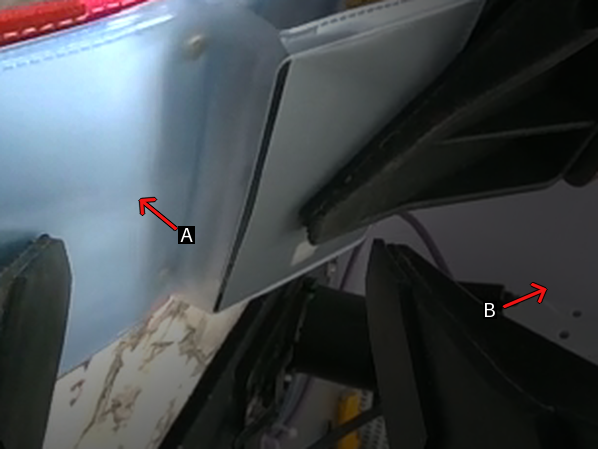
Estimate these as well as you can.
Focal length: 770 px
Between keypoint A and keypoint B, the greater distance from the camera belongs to keypoint B.
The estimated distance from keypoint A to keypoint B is 736 mm.
